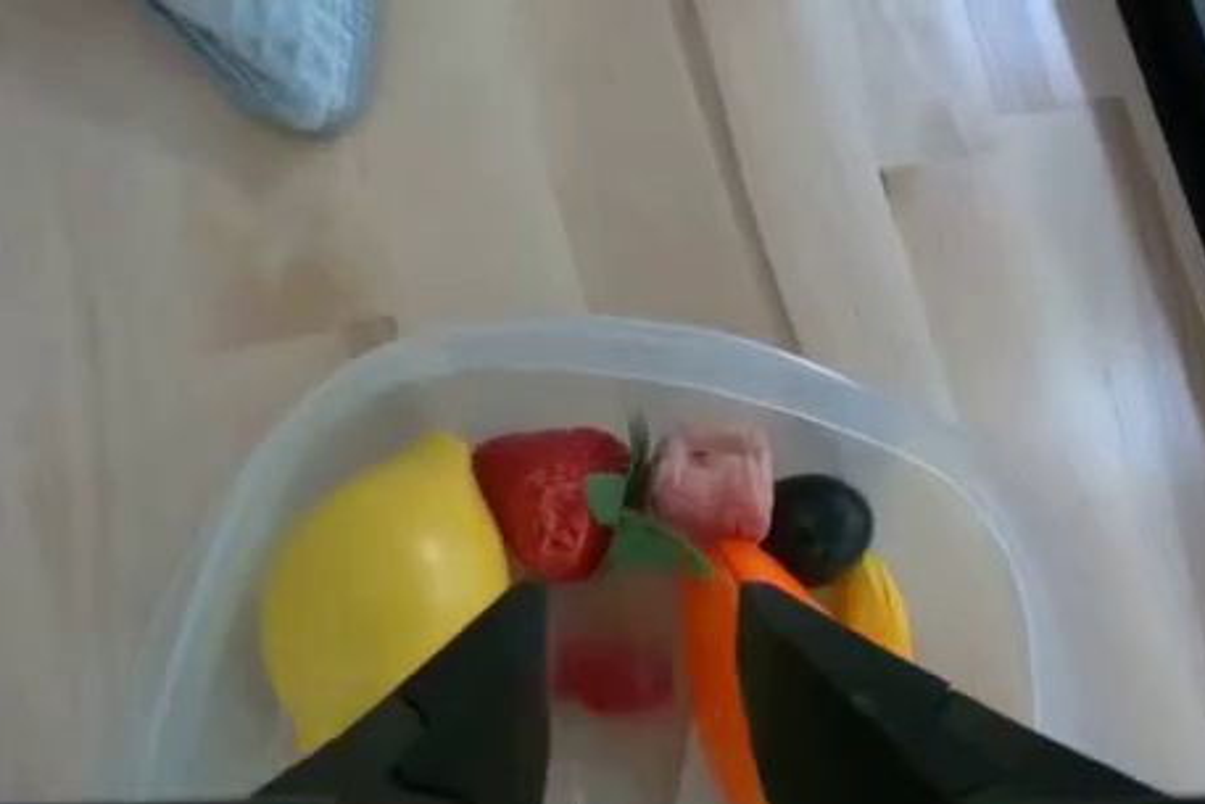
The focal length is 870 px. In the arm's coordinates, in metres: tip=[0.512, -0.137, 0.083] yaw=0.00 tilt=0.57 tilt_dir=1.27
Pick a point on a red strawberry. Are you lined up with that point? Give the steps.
Red strawberry: at (549, 502)
Where the gripper would land: (559, 625)
Offset right in the picture ≈ -0.007 m
Offset up in the picture ≈ 0.022 m
Picture right, in the arm's axes = (cos(yaw), sin(yaw)) = (cos(0.00), sin(0.00)) = (1.000, 0.000)
Picture up, in the arm's axes = (-sin(yaw), cos(yaw)) = (0.000, 1.000)
Move = offset right × picture right + offset up × picture up = -0.007 × (1.000, 0.000) + 0.022 × (0.000, 1.000) = (-0.007, 0.022) m
New position = tip + move = (0.512, -0.137) + (-0.007, 0.022) = (0.505, -0.115) m
Distance to move = √((-0.007)² + 0.022²) = 0.023 m
Lined up (within 0.02 m)? 0.023 ≥ 0.02, so no
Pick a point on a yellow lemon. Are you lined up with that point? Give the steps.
Yellow lemon: at (381, 565)
Where the gripper would land: (559, 625)
Offset right in the picture ≈ -0.037 m
Offset up in the picture ≈ 0.009 m
Picture right, in the arm's axes = (cos(yaw), sin(yaw)) = (cos(0.00), sin(0.00)) = (1.000, 0.000)
Picture up, in the arm's axes = (-sin(yaw), cos(yaw)) = (0.000, 1.000)
Move = offset right × picture right + offset up × picture up = -0.037 × (1.000, 0.000) + 0.009 × (0.000, 1.000) = (-0.037, 0.009) m
New position = tip + move = (0.512, -0.137) + (-0.037, 0.009) = (0.475, -0.128) m
Distance to move = √((-0.037)² + 0.009²) = 0.038 m
Lined up (within 0.02 m)? 0.038 ≥ 0.02, so no
